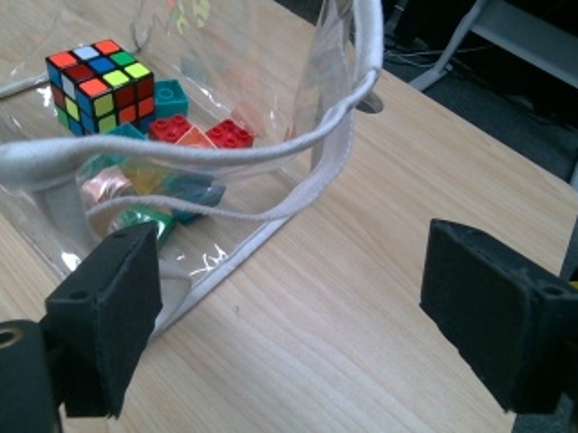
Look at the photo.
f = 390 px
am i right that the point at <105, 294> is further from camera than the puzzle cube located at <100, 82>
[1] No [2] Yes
[1] No
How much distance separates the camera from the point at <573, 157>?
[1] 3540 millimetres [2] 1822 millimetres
[2] 1822 millimetres
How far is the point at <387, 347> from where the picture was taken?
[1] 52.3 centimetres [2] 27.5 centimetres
[2] 27.5 centimetres
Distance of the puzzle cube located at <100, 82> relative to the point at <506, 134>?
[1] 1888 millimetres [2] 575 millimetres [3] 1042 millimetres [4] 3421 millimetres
[1] 1888 millimetres
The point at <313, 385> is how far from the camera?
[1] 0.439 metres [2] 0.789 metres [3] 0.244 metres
[3] 0.244 metres
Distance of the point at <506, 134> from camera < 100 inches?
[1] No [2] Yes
[2] Yes
